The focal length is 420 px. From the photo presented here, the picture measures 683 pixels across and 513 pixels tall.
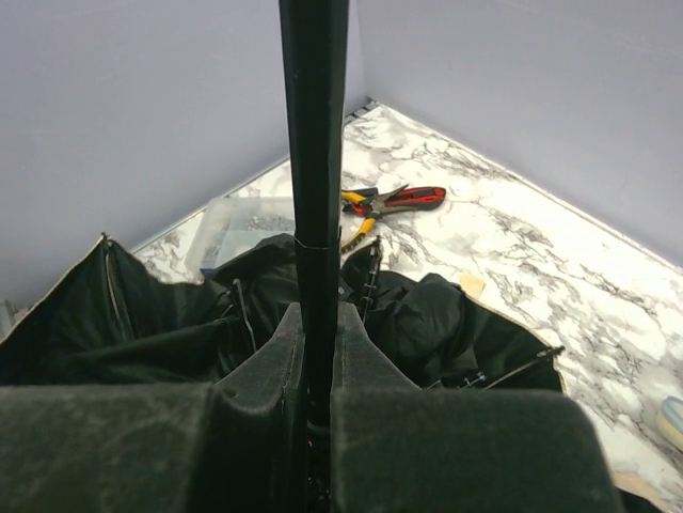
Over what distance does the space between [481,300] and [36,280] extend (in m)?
0.678

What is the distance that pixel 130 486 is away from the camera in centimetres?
3.2

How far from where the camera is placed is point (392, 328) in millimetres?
252

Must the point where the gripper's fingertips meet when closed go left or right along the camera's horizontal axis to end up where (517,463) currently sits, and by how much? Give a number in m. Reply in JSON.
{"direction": "right", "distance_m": 0.018}

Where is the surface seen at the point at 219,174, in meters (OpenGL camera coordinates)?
(-0.228, 0.153, -0.761)

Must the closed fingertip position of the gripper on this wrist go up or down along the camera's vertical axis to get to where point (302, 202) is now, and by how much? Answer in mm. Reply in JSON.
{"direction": "up", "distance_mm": 29}

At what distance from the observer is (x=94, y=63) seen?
0.541m

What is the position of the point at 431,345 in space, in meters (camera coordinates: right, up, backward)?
(0.051, -0.051, -0.247)

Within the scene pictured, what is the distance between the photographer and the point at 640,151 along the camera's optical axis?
49.6 cm

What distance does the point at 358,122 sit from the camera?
81.0cm

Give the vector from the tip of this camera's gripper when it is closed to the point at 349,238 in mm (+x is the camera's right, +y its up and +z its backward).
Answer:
(14, 49, -471)

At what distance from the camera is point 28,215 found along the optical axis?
0.596m

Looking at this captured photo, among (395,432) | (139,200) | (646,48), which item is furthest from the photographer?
(139,200)

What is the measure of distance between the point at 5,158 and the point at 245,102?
1.150 ft

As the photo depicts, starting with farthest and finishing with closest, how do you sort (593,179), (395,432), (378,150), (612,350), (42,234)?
(378,150) > (42,234) > (593,179) > (612,350) > (395,432)

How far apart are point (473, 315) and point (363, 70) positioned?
71.0 cm

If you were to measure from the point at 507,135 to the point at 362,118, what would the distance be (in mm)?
287

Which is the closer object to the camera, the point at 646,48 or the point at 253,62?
the point at 646,48

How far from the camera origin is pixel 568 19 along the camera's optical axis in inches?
18.69

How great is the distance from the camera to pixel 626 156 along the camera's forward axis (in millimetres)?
515

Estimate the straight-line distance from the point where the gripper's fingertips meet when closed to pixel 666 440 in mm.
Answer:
458

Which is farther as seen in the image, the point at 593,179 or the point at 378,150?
the point at 378,150

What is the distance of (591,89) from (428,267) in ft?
0.968

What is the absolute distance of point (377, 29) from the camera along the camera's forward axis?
29.03 inches

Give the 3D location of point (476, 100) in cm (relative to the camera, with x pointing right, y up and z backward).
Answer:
(20.8, 24.8, -65.6)

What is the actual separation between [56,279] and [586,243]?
2.671 feet

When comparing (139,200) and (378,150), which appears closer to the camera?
(139,200)
